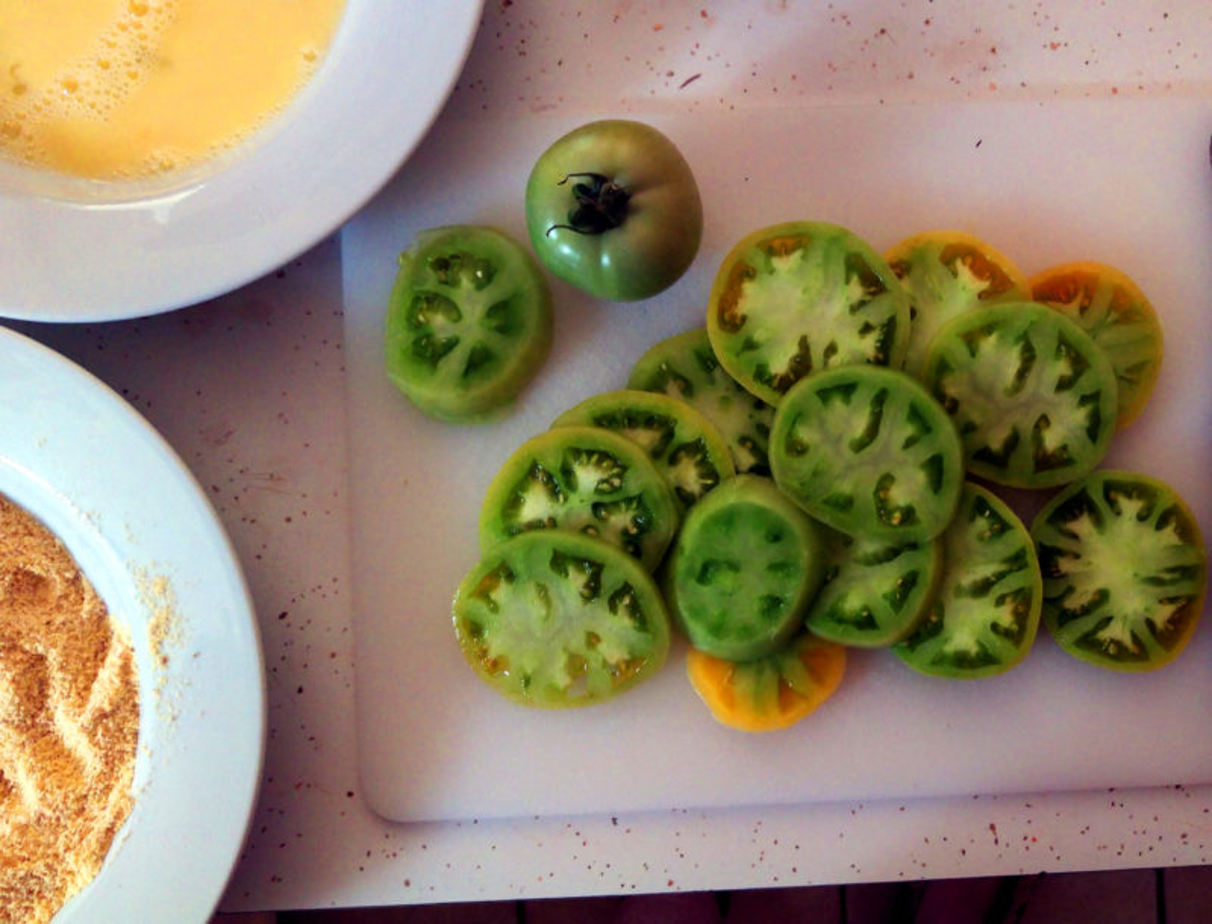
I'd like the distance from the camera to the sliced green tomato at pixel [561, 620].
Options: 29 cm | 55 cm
55 cm
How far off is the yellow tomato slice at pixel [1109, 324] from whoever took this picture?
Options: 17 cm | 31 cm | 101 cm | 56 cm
56 cm
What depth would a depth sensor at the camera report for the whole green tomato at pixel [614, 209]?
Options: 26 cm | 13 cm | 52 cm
52 cm
